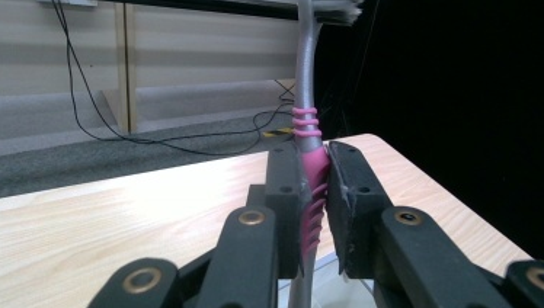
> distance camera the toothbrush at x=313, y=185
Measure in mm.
102 millimeters
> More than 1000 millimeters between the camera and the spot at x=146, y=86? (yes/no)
yes
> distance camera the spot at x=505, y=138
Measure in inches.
40 inches
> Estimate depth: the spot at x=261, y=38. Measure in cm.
157 centimeters
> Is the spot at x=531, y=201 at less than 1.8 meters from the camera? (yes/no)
yes
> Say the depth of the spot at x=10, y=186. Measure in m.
1.15 meters
